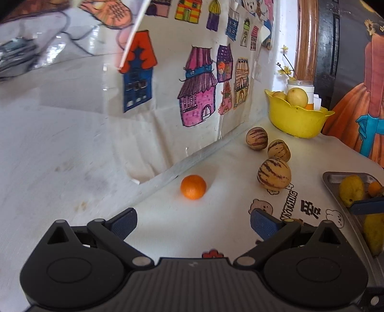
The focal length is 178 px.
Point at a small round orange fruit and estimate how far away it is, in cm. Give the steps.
Position in the image: (193, 186)
Edges: (183, 178), (202, 196)
Size in the image = sqrt((202 - 183)^2 + (196 - 178)^2) = 26 px
Actual size: about 3.3 cm
Distance from the camera = focal length * actual size / size in the image = 178 * 3.3 / 26 = 22.6 cm
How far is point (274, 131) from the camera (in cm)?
45.1
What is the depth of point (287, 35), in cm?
41.2
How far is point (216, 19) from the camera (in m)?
0.182
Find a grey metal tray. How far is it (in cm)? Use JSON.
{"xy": [336, 189], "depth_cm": 25.2}
